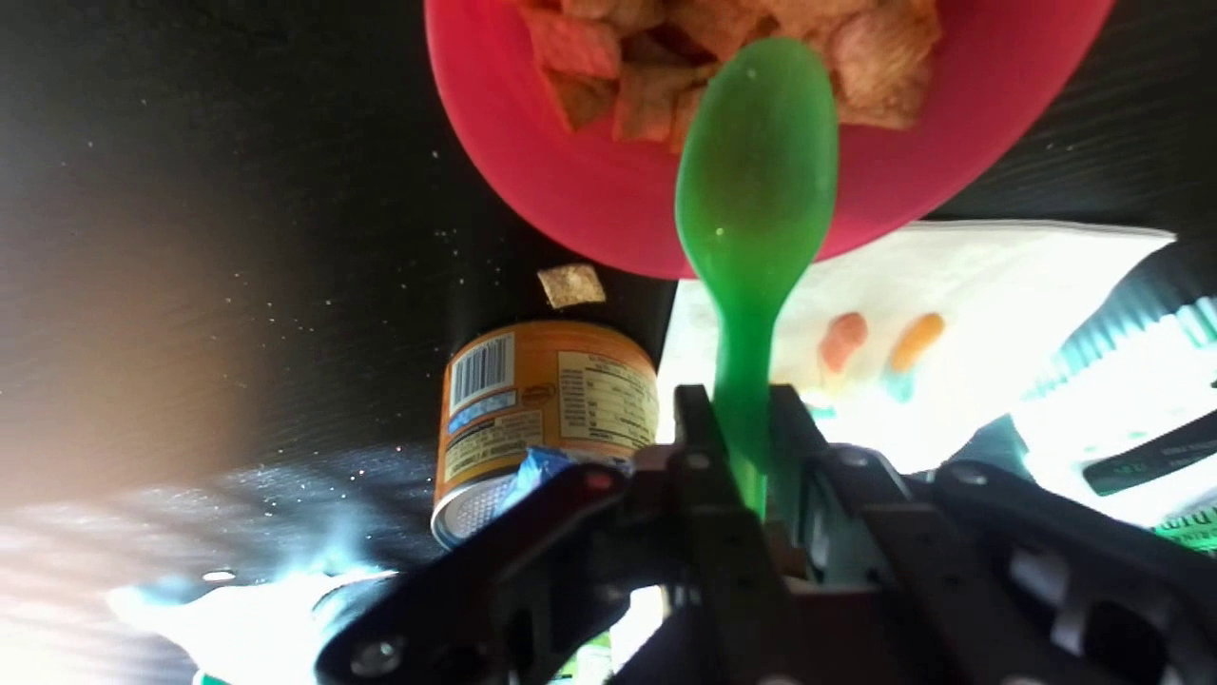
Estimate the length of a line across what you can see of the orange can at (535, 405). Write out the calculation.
True span ≈ 8.4 cm
Edge pixels: (437, 454), (645, 352)
Span in the image = sqrt((645 - 437)^2 + (454 - 352)^2) = 232 px
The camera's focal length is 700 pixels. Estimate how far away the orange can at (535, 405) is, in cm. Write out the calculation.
Distance from the camera = focal length * true span / span in the image = 700 * 8.4 / 232 = 25.3 cm
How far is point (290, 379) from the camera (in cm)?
27.3
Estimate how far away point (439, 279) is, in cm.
23.5
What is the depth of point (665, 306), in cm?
25.4
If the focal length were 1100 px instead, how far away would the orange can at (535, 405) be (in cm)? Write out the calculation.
Distance from the camera = focal length * true span / span in the image = 1100 * 8.4 / 232 = 39.8 cm
